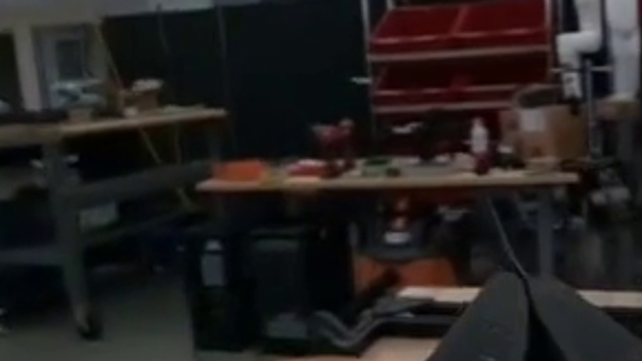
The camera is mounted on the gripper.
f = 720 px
(1) Give me the range from the camera to the point at (235, 169). (Unit: m) Number only.
Solution: 3.77
(2) Which lies at a shorter distance from the camera: the point at (226, 178) or the point at (32, 9)?
Solution: point at (226, 178)
(3) Which is the more distant of the point at (589, 74) and the point at (1, 286)?
Solution: point at (1, 286)
(4) What's the distance to the point at (428, 196) from the camera position (m)? Number only.
Solution: 3.24
